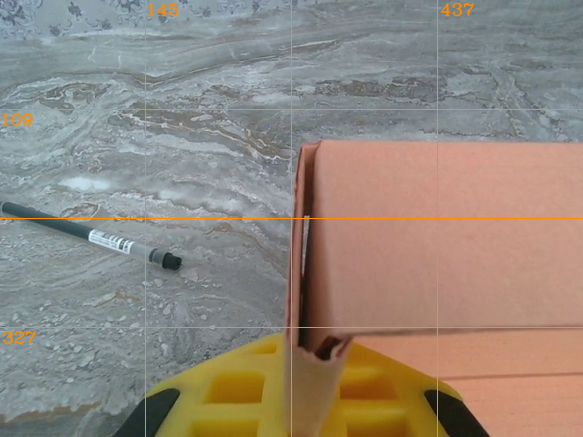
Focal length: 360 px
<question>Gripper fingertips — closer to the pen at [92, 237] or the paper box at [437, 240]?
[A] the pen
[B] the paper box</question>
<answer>[B]</answer>
